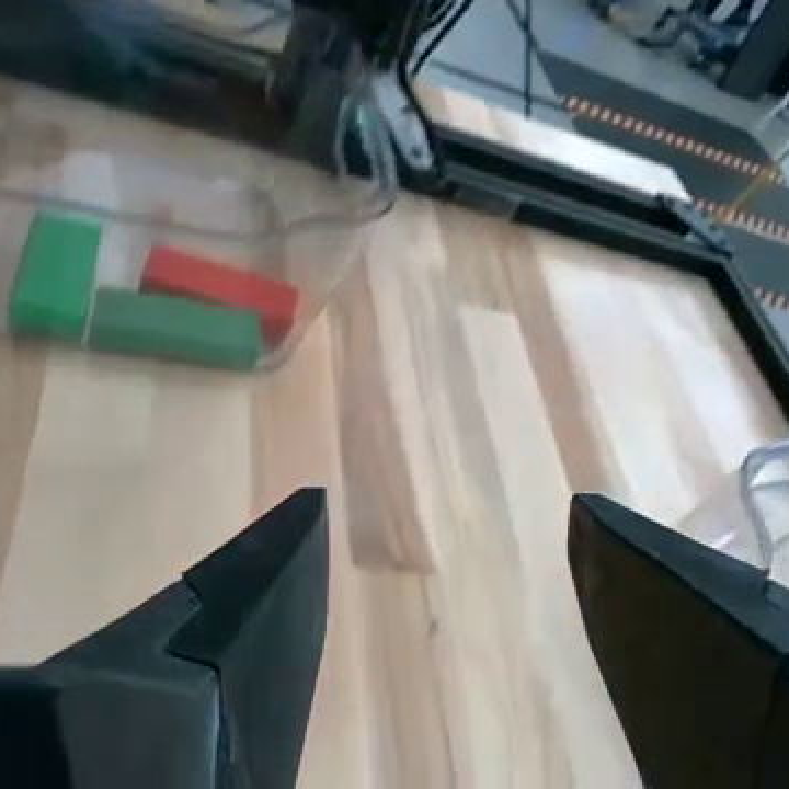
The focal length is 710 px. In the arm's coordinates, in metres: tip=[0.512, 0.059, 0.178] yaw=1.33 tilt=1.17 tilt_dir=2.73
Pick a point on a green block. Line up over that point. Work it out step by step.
Green block: pixel (55, 272)
Where the gripper would land: below the image
Error right in the image ~ -0.115 m
Error up in the image ~ 0.194 m
Image right, in the arm's axes = (cos(yaw), sin(yaw)) = (cos(1.33), sin(1.33)) = (0.238, 0.971)
Image up, in the arm's axes = (-sin(yaw), cos(yaw)) = (-0.971, 0.238)
Move = error right * image right + error up * image up = -0.115 * (0.238, 0.971) + 0.194 * (-0.971, 0.238) = (-0.216, -0.065) m
New position = tip + move = (0.512, 0.059) + (-0.216, -0.065) = (0.296, -0.006) m
Length of the move = sqrt((-0.216)**2 + (-0.065)**2) = 0.226 m
Already lined up (within 0.02 m)? 0.226 >= 0.02, so no
